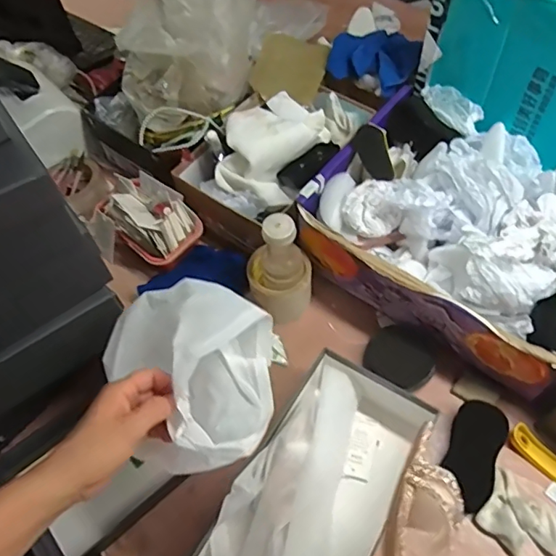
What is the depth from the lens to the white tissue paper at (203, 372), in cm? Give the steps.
Opposite edges: (194, 279), (194, 474)
Actual size parallel to the image plane ~ 18.5 cm
Apparent size = 474 - 279 = 195 px
Focal length ~ 520 px
Distance = focal length * actual size / apparent size = 520 * 18.5 / 195 = 49.3 cm
